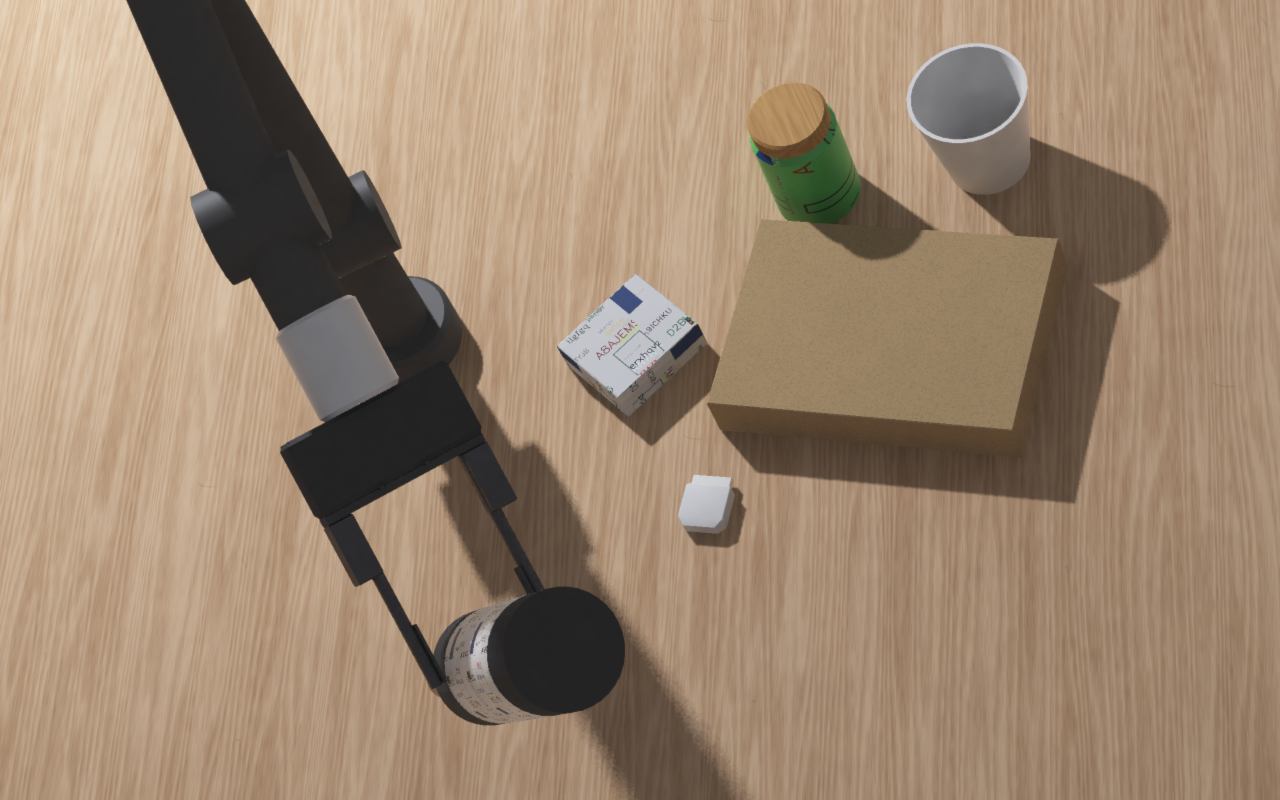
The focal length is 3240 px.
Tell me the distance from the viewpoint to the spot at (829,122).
2.4 m
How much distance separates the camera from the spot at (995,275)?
2.3 m
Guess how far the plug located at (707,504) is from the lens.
2.3 m
